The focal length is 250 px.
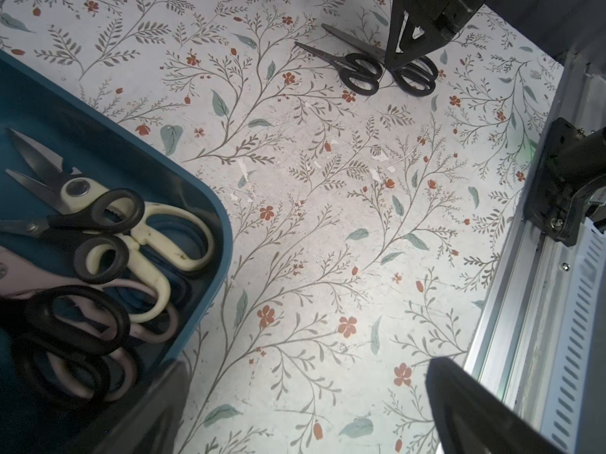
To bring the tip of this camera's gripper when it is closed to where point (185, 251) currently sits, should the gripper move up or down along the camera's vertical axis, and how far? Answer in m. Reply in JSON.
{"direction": "up", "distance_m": 0.031}

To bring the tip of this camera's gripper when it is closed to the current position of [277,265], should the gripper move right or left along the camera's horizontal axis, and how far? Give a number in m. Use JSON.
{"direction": "left", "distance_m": 0.023}

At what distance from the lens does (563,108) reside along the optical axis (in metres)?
0.413

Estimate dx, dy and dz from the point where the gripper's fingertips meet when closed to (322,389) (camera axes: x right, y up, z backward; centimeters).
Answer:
(1.6, -7.6, -11.5)

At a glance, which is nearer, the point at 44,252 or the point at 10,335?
the point at 10,335

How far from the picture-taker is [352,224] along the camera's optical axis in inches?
10.31

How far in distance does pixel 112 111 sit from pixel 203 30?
13.8cm

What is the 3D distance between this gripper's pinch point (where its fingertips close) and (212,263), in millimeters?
130

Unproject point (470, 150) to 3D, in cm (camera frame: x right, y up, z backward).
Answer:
(22.3, 9.5, -33.6)

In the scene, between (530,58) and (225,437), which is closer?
(225,437)

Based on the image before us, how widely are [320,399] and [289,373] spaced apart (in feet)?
0.106

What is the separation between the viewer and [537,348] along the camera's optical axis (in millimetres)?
266

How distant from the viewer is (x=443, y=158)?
12.55 inches

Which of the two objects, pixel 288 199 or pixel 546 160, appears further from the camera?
pixel 546 160

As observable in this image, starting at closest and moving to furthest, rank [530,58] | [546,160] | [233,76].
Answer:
[233,76], [546,160], [530,58]

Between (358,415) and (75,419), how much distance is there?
20.0cm

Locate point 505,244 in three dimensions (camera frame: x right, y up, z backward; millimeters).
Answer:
(240, -20, -300)

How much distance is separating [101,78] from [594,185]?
571mm

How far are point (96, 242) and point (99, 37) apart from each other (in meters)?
0.218

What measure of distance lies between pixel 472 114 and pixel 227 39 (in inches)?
13.33

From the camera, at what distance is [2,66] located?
0.170 metres

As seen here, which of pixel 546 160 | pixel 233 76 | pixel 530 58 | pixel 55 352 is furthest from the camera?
pixel 530 58

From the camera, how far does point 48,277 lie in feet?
0.592

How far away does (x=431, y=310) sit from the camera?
0.832 feet

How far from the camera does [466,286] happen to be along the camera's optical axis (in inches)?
10.66

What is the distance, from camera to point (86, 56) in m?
0.250

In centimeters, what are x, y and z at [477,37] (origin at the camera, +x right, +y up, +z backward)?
(29.0, 29.4, -41.7)
